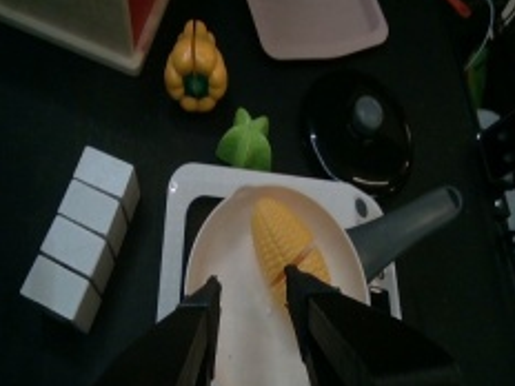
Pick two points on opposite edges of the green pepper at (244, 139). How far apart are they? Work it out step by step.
True size ≈ 3.7 cm
Opposite edges: (226, 133), (270, 148)
Apparent size = √((270 − 226)² + (148 − 133)²) = 46 px
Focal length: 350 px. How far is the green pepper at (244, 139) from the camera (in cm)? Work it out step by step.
Depth = focal length × true size ÷ apparent size = 350 × 3.7 ÷ 46 = 28.2 cm
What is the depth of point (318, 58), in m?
0.346
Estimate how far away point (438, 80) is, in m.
0.361
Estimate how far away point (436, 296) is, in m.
0.289
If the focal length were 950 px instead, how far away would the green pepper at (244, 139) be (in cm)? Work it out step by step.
Depth = focal length × true size ÷ apparent size = 950 × 3.7 ÷ 46 = 76.4 cm
